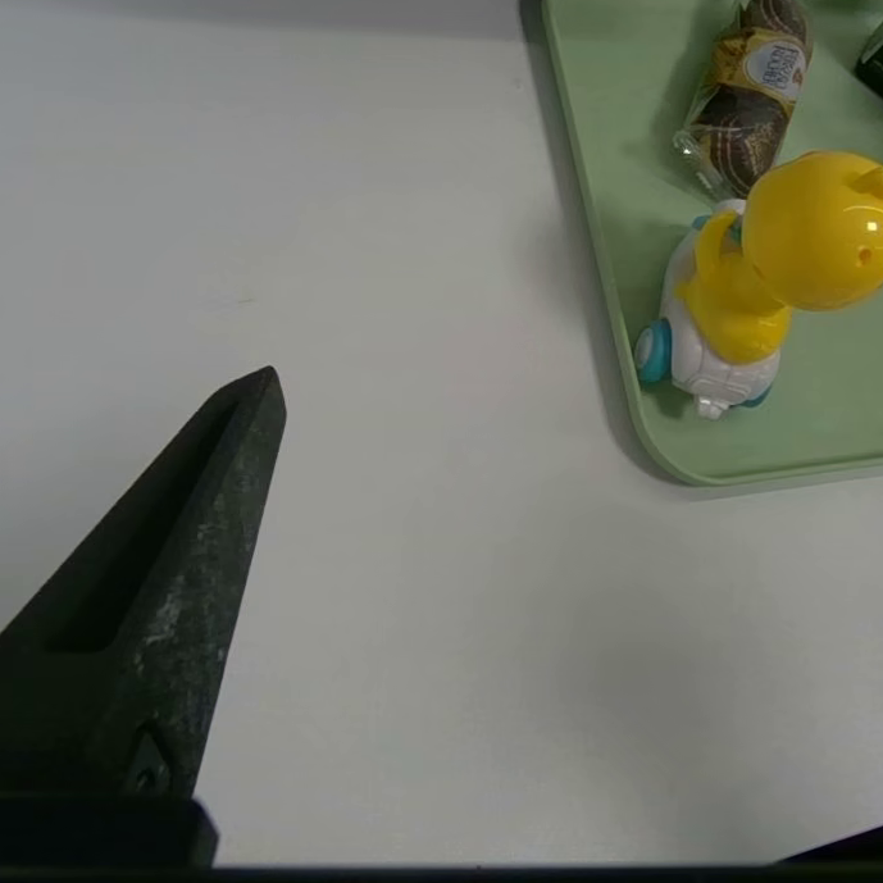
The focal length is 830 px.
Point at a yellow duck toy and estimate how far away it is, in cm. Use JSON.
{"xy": [813, 259], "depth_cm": 26.6}
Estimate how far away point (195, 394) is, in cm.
29.3
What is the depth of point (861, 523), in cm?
36.8
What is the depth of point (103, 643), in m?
0.075
